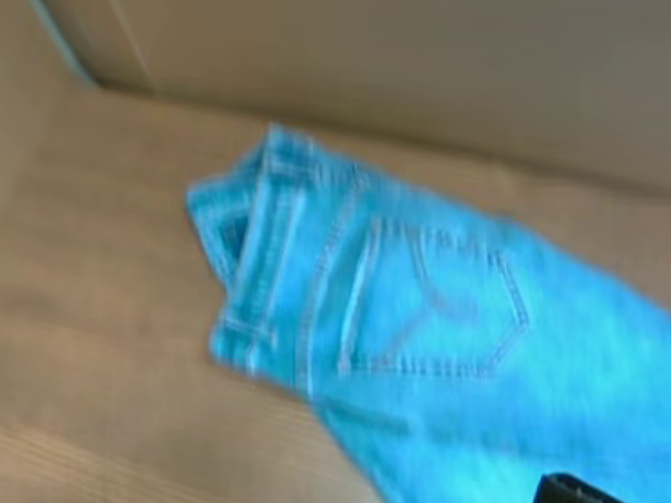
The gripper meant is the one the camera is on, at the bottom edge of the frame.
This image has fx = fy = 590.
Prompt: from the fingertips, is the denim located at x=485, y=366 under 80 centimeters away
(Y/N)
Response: Y

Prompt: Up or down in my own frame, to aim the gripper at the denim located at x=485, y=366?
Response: down

